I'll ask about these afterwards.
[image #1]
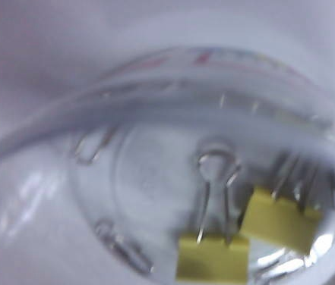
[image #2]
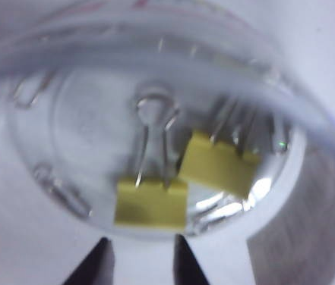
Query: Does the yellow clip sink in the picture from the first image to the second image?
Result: no
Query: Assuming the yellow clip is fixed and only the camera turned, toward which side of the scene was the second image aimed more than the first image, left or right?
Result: right
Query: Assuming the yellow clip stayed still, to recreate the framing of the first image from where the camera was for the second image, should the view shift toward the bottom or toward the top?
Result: toward the top
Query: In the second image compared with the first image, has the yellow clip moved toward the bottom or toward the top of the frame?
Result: toward the top
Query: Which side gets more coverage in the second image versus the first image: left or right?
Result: right
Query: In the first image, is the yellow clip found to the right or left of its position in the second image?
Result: right
